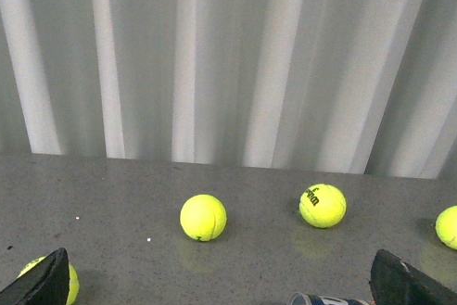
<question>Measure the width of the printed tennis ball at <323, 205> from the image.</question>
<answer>6.8 centimeters</answer>
